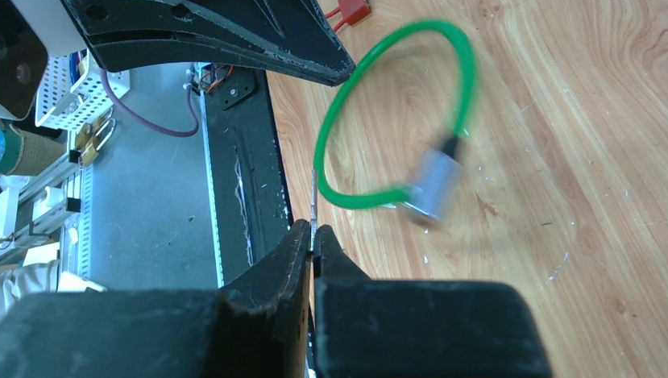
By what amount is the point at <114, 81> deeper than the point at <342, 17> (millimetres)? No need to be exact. Measured from the camera, the point at <114, 81> sits behind the point at <342, 17> by 226 mm.
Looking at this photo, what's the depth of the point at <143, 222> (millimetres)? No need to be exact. From the lens, the point at <143, 222> is about 567 mm away.
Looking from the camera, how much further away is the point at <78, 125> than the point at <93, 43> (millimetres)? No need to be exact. How much farther the point at <78, 125> is than the point at <93, 43> from the camera: 573 mm.
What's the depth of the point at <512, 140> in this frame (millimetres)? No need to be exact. The image puts the point at <512, 140> at a depth of 305 mm.
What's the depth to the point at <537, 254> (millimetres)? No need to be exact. The point at <537, 254> has a depth from the camera of 279 mm.
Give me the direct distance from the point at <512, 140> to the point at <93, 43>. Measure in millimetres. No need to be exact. The direct distance between the point at <512, 140> and the point at <93, 43> works out to 307 mm.
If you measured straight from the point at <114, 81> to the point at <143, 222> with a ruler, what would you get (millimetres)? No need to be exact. The distance of the point at <114, 81> from the point at <143, 222> is about 301 mm.
